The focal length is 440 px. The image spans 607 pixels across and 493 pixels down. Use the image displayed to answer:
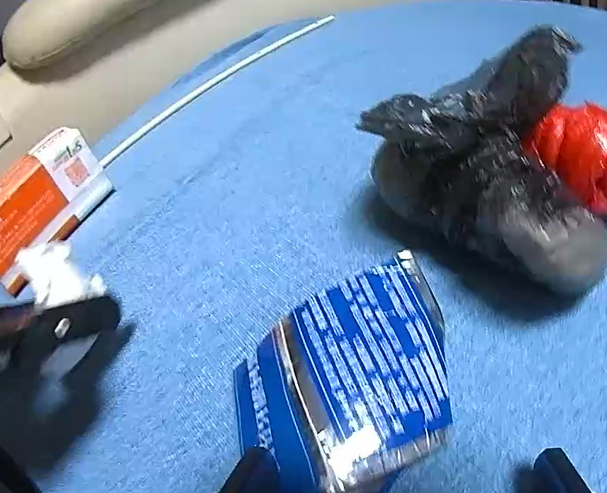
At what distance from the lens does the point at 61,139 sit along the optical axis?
308 mm

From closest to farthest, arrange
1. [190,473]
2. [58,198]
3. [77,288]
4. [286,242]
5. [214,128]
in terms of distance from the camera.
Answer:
[190,473] → [77,288] → [286,242] → [58,198] → [214,128]

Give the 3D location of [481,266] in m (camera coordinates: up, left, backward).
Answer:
(-0.007, -0.071, -0.165)

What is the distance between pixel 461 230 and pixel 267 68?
1.259 ft

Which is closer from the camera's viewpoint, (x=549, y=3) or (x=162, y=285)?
(x=162, y=285)

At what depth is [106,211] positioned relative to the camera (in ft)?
1.084

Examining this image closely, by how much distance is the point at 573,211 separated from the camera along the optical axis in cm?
11.7

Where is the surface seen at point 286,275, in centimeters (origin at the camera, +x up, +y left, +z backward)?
(-1.3, 0.8, -19.8)

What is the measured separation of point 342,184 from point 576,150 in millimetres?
125

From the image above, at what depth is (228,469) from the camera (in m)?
0.137

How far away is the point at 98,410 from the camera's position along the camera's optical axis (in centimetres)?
18.0

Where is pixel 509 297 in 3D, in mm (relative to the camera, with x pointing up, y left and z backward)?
(-18, -77, -150)

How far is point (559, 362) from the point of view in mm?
124

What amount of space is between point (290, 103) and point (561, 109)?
242mm

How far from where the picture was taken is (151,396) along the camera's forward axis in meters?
0.174

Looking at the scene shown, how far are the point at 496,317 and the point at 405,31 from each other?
40.1 centimetres

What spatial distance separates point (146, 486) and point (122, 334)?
88 mm

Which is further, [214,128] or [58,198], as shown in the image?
[214,128]

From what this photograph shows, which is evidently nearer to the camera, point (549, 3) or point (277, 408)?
point (277, 408)

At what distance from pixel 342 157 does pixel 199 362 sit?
14.7cm

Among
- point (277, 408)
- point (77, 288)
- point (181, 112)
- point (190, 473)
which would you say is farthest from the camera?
point (181, 112)

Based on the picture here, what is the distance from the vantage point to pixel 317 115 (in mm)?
319

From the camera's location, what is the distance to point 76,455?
165 mm
